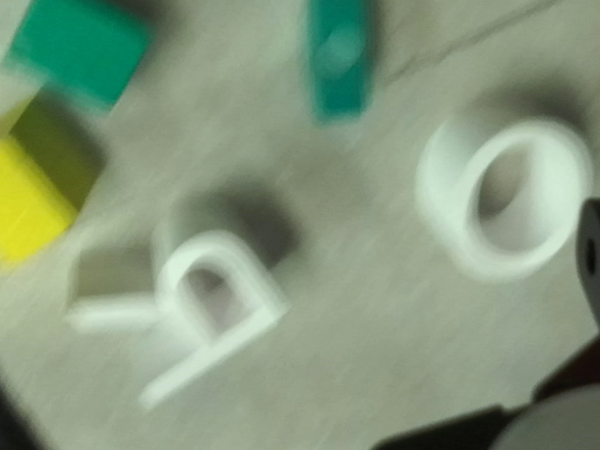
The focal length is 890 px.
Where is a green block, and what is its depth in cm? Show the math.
Location: (81, 41)
Edges: (25, 15), (133, 72)
Span in pixels = √((133 - 25)² + (72 - 15)²) = 122 px
Physical span ≈ 4.1 cm
Distance = focal length · physical span / span in pixels = 890 · 4.1 / 122 = 29.9 cm
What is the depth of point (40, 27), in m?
0.306
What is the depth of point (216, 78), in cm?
36.2
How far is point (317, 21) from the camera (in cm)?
33.9
